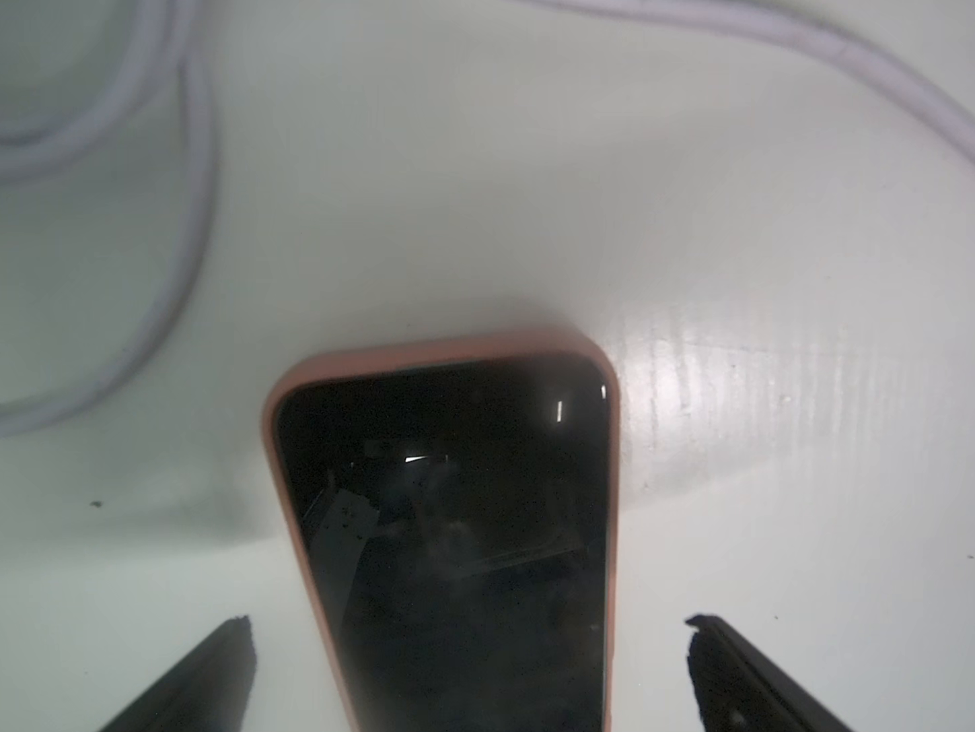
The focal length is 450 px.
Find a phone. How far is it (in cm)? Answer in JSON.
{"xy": [446, 450], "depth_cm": 9.6}
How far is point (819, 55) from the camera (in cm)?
8.3
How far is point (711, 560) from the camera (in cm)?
12.6
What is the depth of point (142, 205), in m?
0.084
